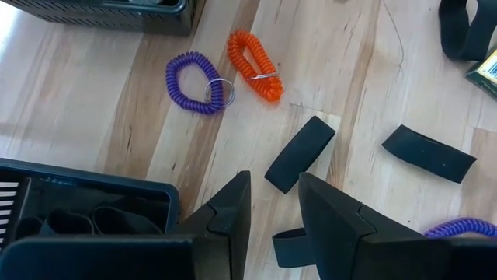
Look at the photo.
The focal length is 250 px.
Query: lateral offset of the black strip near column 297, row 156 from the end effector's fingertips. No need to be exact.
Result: 2 centimetres to the right, more or less.
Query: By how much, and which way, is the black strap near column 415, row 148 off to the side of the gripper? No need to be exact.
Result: About 10 centimetres to the right, I think.
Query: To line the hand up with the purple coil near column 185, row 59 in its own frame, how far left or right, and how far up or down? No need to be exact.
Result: The sideways and vertical offset from the gripper's axis to the purple coil near column 185, row 59 is 6 centimetres to the left and 5 centimetres up.
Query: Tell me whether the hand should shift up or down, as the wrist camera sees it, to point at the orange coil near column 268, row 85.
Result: Shift up, then it points at the orange coil near column 268, row 85.
